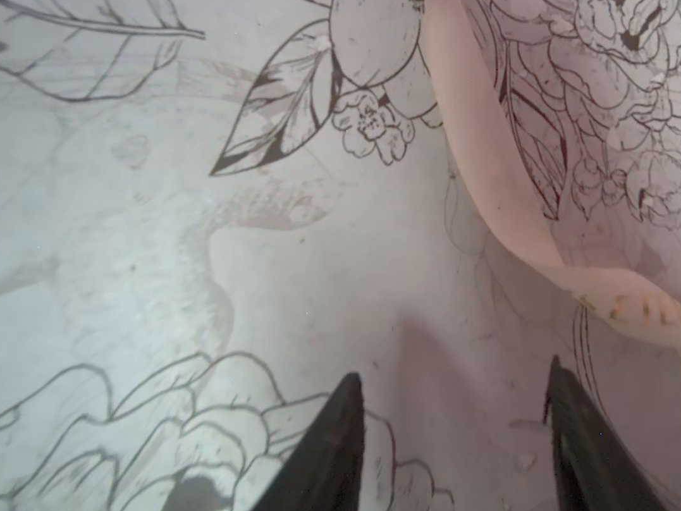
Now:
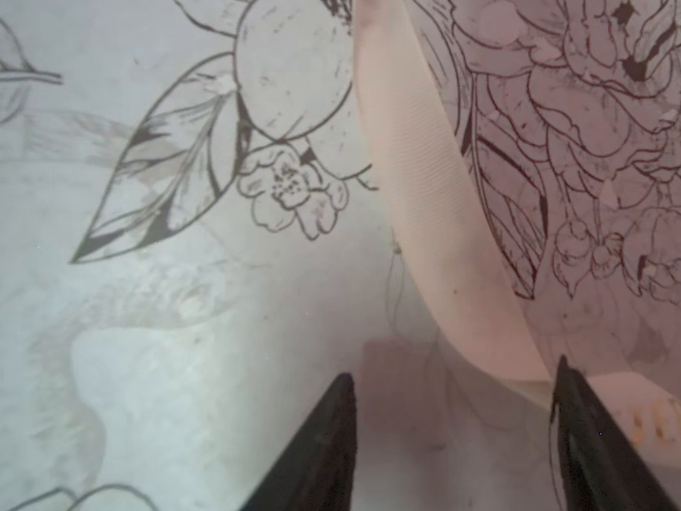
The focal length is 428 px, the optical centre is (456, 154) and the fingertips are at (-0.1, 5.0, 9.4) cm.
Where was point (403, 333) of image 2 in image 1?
[457, 242]
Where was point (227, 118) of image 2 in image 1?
[324, 69]
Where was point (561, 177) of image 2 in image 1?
[576, 123]
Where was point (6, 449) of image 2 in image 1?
[161, 319]
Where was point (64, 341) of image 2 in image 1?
[204, 236]
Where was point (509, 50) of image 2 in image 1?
[533, 23]
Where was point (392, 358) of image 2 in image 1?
[450, 262]
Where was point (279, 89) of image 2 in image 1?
[362, 48]
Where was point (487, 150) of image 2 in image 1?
[519, 100]
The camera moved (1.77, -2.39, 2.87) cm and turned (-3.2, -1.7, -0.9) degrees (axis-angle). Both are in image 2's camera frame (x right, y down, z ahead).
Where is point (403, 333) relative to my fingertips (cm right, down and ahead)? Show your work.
In image 1: (457, 242)
Lens distortion: small
Corrected for the turn = (457, 242) rotated by (3.2, 1.7, 0.9) degrees = (468, 217)
Parallax in y = 217 - 333 = -116 px
Pixels from centre = 217 - 154 = 63 px
Depth = (focal length * move down - pixels from centre * move ahead) / parallax = (428 * (-2.39) - 63 * 2.87) / (-116) = (-1022.92 - 180.81) / (-116) = -1203.73 / (-116) = 10.4 cm
Right of the camera ≈ -1.3 cm
Down from the camera ≈ 4.0 cm
From the fingertips = (right, down, depth) - fingertips = (-1.3, 4.0, 10.4) - (-0.1, 5.0, 9.4) = (-1.2, -1.0, 1.0) cm
Between the fingers? maybe
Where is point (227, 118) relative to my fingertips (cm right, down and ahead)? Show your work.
In image 1: (324, 69)
Lens distortion: small
Corrected for the turn = (324, 69) rotated by (3.2, 1.7, 0.9) degrees = (338, 43)
Parallax in x = 338 - 227 = 111 px
Pixels from centre = 338 - 456 = -118 px
Depth = (focal length * move right - pixels from centre * move ahead) / parallax = (428 * 1.77 - (-118) * 2.87) / 111 = (757.56 - (-338.66)) / 111 = 1096.22 / 111 = 9.9 cm
Right of the camera = (x - centre x) * depth / focal length = (227 - 456) * 9.9 / 428 = -5.3 cm
Down from the camera = (y - centre y) * depth / focal length = (118 - 154) * 9.9 / 428 = -0.8 cm
From the fingertips = (right, down, depth) - fingertips = (-5.3, -0.8, 9.9) - (-0.1, 5.0, 9.4) = (-5.2, -5.8, 0.5) cm
Between the fingers? no
